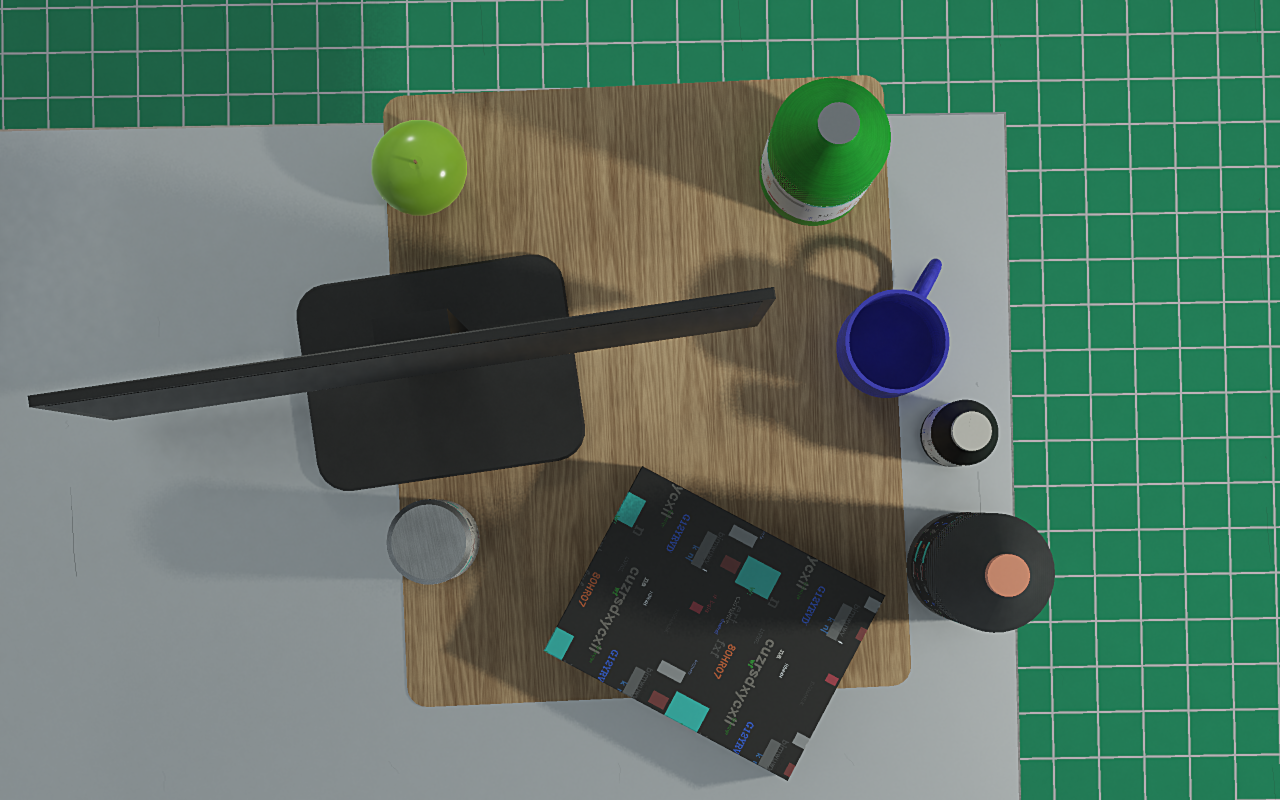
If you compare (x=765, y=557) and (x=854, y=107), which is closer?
(x=854, y=107)

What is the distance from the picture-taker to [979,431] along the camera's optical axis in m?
2.24

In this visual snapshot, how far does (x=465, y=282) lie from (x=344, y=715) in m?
0.37

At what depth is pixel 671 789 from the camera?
2.38m

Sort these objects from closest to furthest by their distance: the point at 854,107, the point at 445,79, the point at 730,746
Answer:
the point at 854,107 → the point at 730,746 → the point at 445,79

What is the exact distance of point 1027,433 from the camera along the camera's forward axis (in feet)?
10.23

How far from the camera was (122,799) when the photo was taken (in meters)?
2.37

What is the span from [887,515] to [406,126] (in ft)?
1.64

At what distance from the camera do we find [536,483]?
238.2 centimetres

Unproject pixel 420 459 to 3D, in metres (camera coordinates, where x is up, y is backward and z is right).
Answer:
(-0.048, -2.373, -0.178)

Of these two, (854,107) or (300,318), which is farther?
(300,318)

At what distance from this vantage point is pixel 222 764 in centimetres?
237.5

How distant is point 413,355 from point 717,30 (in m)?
1.19

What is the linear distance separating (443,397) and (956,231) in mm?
441

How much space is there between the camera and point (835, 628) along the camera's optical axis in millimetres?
2319

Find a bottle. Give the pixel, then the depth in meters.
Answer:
[981,570], 2.097 meters

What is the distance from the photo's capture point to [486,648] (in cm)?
237.7

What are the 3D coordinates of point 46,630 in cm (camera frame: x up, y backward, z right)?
(-18.8, -237.9, -48.3)
